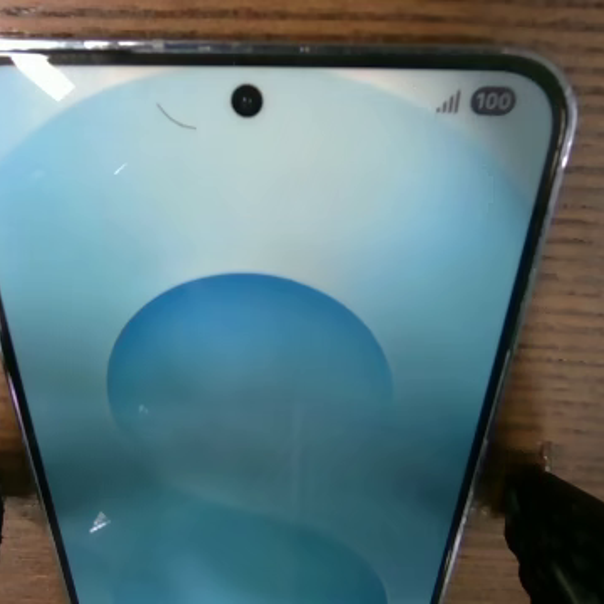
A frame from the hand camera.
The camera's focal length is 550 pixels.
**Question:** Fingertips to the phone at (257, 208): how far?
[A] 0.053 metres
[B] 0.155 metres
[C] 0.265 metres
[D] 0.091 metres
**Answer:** A

